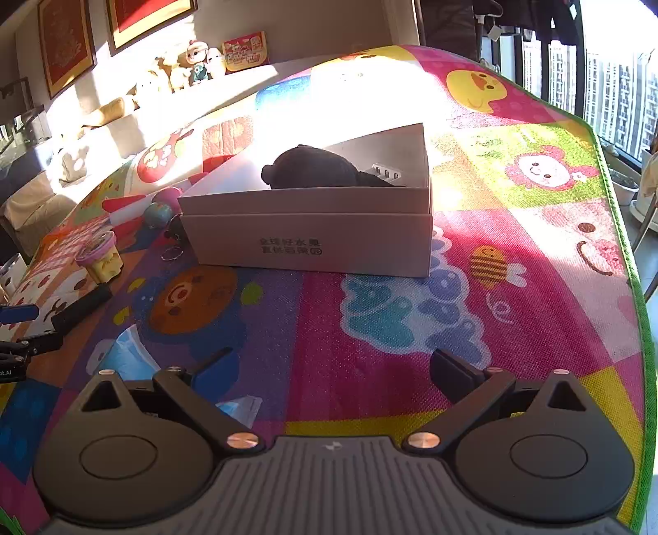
depth from camera for the spot at pixel column 442, row 324
Answer: 17.7cm.
In this picture, how far from the camera is the spot at pixel column 509, row 58?
Answer: 258.8cm.
Does the spot at pixel column 411, row 318 or the spot at pixel column 408, row 138 sit farther from the camera?
Answer: The spot at pixel column 408, row 138.
which one closer to camera, the spot at pixel column 135, row 68 or the spot at pixel column 323, row 347?
Answer: The spot at pixel column 323, row 347.
How far back from the lens is the spot at pixel column 408, row 312?
Answer: 18.9cm.
how far between the spot at pixel column 135, row 68 and the spot at pixel column 408, row 138
Answer: 202.5cm.
